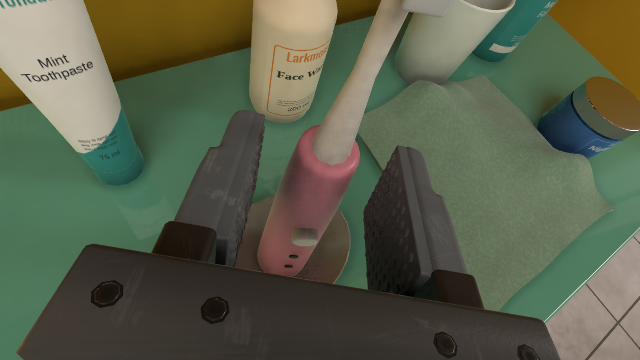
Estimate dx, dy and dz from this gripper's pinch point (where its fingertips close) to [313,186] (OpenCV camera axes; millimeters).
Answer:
(-2, 7, -12)

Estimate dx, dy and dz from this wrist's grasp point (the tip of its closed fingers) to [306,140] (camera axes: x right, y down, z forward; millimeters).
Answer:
(-5, -9, -15)

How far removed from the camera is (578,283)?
29.0 centimetres

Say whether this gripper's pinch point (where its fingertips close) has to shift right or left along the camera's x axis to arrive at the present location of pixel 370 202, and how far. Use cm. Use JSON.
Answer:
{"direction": "right", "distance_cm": 2.0}

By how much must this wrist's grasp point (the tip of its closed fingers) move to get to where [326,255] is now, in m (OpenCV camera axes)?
(0.005, 0.058, 0.113)

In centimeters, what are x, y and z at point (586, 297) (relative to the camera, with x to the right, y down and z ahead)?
(100.6, 44.4, 129.0)

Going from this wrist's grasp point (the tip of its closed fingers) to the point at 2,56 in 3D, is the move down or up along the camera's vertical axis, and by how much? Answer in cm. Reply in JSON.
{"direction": "up", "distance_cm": 4.7}

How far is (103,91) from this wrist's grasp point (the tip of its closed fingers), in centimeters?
13.1

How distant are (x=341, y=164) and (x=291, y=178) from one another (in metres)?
0.022

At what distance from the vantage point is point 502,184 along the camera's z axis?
1.038ft

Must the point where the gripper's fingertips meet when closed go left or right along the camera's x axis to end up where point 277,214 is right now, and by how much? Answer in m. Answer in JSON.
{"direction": "left", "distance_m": 0.019}

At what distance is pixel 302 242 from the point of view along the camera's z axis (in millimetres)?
150

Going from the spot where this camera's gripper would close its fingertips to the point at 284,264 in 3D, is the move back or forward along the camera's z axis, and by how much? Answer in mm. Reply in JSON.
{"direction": "forward", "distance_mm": 69}

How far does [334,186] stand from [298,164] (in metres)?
0.015

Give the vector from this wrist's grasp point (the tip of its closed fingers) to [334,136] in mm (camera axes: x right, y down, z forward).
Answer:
(4, -9, -28)

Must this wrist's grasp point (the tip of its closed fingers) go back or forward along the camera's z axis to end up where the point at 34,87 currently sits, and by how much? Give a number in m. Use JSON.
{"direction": "forward", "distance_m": 0.028}

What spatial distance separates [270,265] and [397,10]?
175 millimetres

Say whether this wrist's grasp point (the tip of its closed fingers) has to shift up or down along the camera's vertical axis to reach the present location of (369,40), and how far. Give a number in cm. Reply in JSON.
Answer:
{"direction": "up", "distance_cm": 2.6}

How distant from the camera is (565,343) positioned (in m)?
1.188

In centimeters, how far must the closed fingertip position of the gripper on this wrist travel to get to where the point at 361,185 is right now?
16.1
